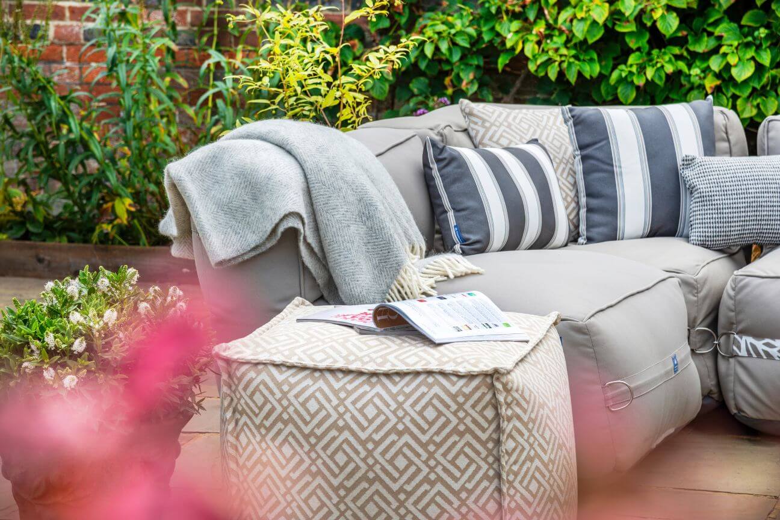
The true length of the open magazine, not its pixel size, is 0.46 m.
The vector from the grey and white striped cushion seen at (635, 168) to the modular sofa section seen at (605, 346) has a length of 0.94 m.
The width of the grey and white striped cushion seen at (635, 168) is 0.44 m.
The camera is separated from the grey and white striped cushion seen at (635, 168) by 3.28 m.
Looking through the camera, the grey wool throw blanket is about 2.58 m away.
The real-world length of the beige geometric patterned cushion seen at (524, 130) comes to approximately 0.44 m.
